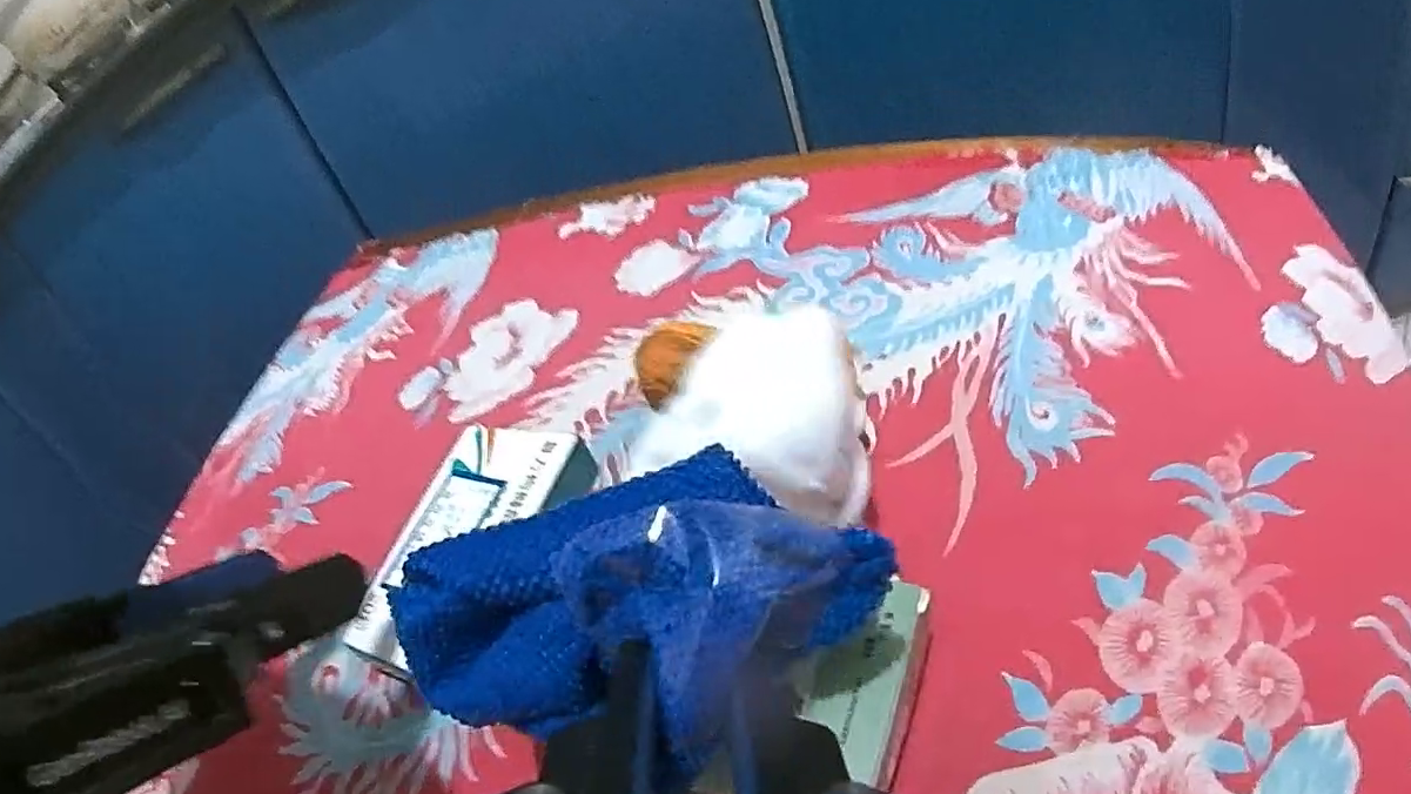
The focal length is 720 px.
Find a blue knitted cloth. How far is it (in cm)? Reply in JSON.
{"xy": [686, 562], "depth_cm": 11.5}
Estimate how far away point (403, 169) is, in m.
0.525
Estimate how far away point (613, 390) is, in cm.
26.3
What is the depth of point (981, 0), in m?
0.454
